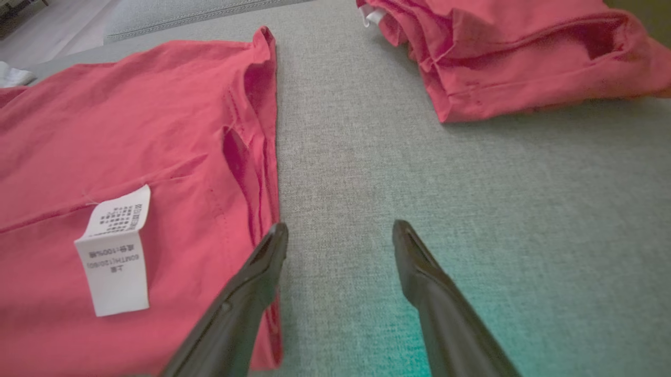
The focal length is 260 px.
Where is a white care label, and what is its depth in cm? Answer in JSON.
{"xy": [108, 245], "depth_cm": 10.6}
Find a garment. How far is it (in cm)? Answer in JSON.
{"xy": [157, 119], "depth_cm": 16.5}
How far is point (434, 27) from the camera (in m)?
0.137
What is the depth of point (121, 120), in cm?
17.0
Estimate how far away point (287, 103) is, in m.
0.166
